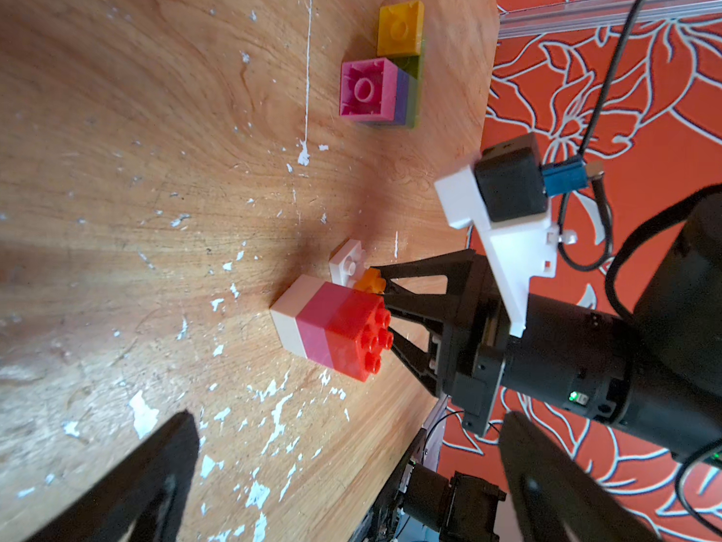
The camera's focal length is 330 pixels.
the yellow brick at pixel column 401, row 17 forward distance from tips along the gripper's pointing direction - 218 mm
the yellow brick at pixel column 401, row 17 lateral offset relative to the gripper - 40 mm right
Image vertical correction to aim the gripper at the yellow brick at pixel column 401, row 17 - up
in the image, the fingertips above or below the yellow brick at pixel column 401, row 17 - below
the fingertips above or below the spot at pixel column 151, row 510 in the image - above
